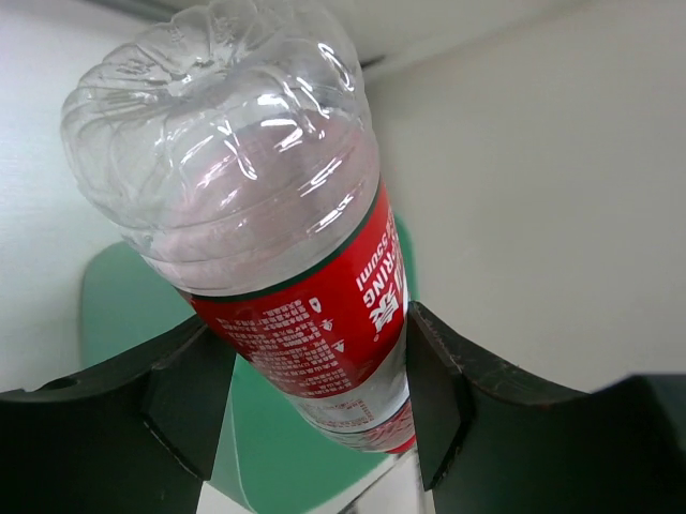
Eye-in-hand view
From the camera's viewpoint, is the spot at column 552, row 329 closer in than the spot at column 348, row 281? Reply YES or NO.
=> NO
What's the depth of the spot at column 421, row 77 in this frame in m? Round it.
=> 0.74 metres
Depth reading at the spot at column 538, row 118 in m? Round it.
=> 0.63 metres
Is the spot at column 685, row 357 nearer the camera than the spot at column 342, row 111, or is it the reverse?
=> the spot at column 342, row 111
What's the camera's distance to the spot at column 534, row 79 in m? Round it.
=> 0.63 metres
